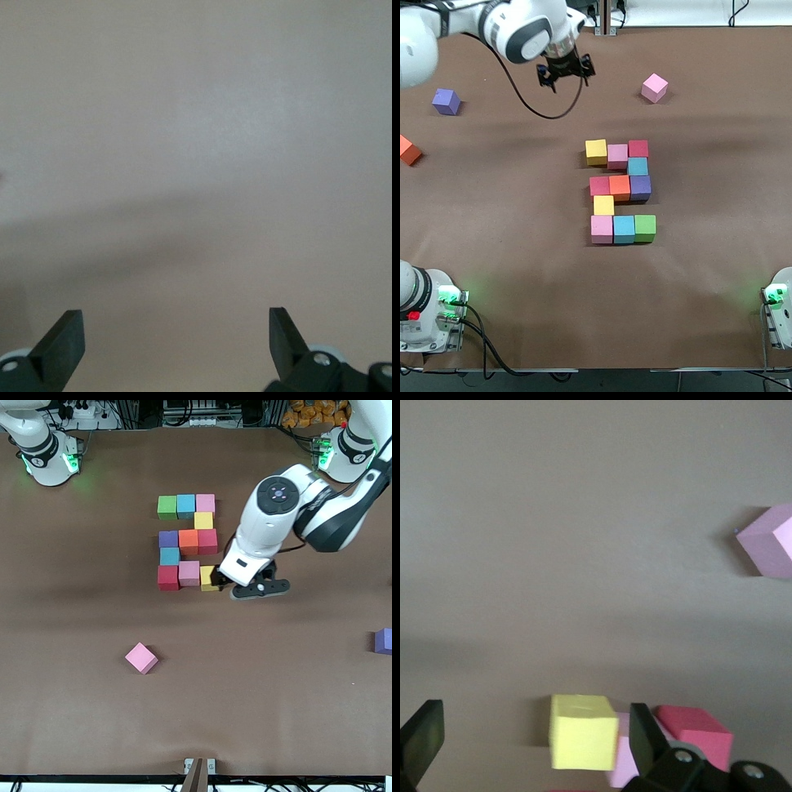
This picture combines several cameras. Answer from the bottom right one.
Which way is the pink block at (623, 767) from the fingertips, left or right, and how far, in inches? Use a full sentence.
The left/right gap between the gripper fingers and the pink block at (623, 767) measures 3.2 in to the right.
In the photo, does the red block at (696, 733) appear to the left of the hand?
No
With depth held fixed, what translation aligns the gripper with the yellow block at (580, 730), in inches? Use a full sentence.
The gripper is lined up with the yellow block at (580, 730) once it moves 1.4 in to the right and 3.4 in down.
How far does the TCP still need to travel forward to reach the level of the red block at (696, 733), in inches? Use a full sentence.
Counting only the direction the gripper points, the red block at (696, 733) is ahead of the jaw tips by 6.6 in.
